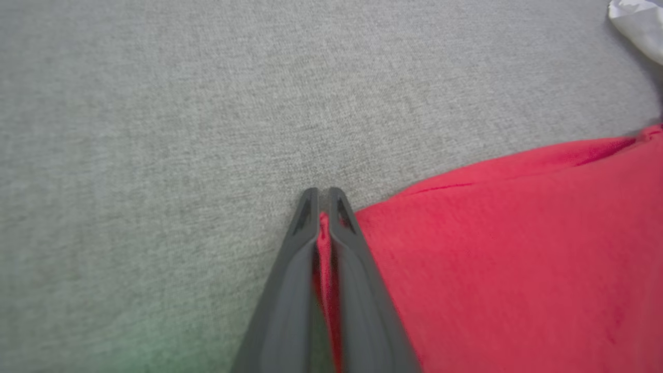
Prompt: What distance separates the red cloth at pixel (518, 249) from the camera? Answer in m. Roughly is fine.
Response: around 0.10m

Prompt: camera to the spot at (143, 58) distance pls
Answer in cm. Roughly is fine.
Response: around 10cm

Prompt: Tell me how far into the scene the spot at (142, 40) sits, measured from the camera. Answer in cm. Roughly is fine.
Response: around 11cm

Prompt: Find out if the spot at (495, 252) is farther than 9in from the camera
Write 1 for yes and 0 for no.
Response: 0

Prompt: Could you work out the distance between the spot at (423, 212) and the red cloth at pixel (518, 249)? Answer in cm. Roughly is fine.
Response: around 4cm

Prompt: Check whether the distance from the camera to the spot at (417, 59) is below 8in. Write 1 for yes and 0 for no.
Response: 1

